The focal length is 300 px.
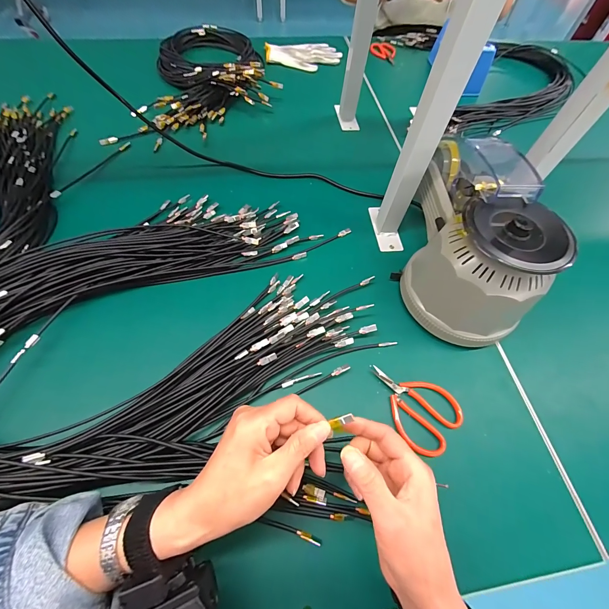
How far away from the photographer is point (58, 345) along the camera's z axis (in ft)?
1.237

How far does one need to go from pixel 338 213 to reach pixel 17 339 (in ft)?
1.606

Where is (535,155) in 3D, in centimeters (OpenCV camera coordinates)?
(31.5, -20.4, 40.3)

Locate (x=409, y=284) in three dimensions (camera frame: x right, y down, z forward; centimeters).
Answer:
(14.7, -2.8, 41.3)

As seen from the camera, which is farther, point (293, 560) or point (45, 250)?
point (45, 250)

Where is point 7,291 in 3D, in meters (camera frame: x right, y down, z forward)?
(-0.380, -0.017, 0.378)

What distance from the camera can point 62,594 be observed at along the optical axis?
19.6 cm

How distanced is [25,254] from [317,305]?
42.0cm

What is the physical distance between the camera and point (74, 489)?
0.906 ft

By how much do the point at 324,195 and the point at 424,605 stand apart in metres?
0.528

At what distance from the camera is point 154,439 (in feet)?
1.015

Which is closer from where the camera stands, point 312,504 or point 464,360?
point 312,504

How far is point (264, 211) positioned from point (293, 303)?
0.187 metres

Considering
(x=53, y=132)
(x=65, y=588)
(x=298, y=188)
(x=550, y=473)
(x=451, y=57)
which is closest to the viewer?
(x=65, y=588)

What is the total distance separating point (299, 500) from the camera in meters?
0.298

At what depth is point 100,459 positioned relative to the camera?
0.959 ft

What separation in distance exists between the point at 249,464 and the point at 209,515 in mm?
39

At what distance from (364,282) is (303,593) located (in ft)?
1.153

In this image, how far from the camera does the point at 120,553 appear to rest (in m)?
0.204

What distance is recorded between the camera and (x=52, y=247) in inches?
16.66

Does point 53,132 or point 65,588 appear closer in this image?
point 65,588

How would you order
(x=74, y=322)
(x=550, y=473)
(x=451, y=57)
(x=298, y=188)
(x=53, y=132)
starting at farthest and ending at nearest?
(x=53, y=132) > (x=298, y=188) > (x=74, y=322) > (x=550, y=473) > (x=451, y=57)

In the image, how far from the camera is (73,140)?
1.946 feet
